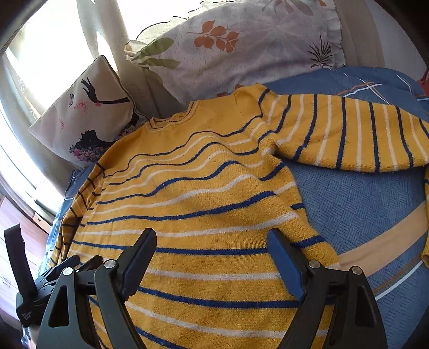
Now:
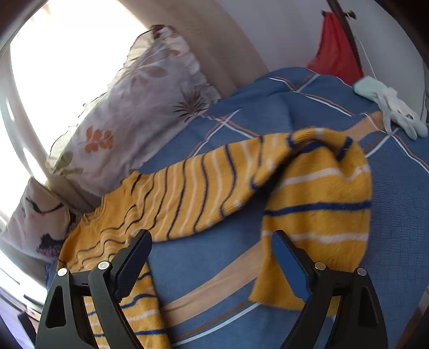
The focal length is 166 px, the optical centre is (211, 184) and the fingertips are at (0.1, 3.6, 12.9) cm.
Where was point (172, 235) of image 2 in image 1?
[344, 164]
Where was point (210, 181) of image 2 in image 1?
[377, 129]
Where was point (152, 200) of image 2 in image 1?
[297, 118]
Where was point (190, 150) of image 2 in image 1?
[335, 92]
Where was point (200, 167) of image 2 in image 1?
[369, 110]
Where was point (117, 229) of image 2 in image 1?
[223, 137]
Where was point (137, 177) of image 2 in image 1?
[265, 90]
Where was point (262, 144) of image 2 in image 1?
[420, 124]
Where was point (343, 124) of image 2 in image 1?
out of view
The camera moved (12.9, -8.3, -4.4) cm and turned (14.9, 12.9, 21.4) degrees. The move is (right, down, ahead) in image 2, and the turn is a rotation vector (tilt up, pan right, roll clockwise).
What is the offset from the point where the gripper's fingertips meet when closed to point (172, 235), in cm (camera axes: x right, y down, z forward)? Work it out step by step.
Same point in image 1: (344, 164)
Lens distortion: too large to triangulate
Depth ≈ 18.4 cm
Right of the camera ≈ -4.7 cm
Down from the camera ≈ 5.9 cm
Offset = (right, down, depth) − fingertips = (-4.7, 5.9, 18.4) − (0.1, 3.6, 12.9) = (-4.8, 2.3, 5.5) cm
Between the fingers? no
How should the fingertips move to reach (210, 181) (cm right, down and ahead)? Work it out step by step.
Same point in image 1: (377, 129)
Lens distortion: too large to triangulate
Depth ≈ 20.2 cm
Right of the camera = (x − centre x) × depth ÷ focal length = (210 − 211) × 20.2 ÷ 166 = -0.1 cm
Down from the camera = (y − centre y) × depth ÷ focal length = (181 − 184) × 20.2 ÷ 166 = -0.4 cm
Offset = (right, down, depth) − fingertips = (-0.1, -0.4, 20.2) − (0.1, 3.6, 12.9) = (-0.2, -4.0, 7.3) cm
Between the fingers? no
